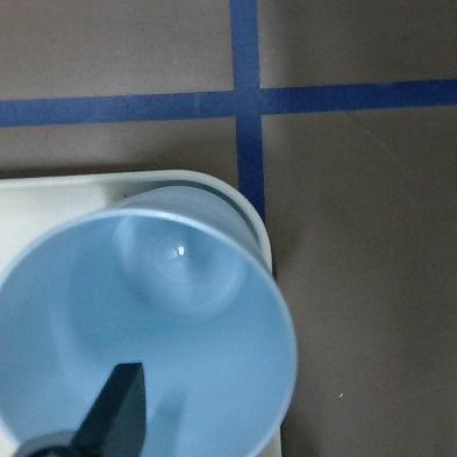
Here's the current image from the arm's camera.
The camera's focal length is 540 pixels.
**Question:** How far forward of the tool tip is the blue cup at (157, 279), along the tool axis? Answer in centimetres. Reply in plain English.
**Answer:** Measured along the approach axis, the fingertips are short of the blue cup at (157, 279) by 5.0 cm.

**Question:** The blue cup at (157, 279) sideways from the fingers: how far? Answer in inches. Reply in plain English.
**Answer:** Measured left/right from the fingertips, the blue cup at (157, 279) sits 2.3 in to the left.

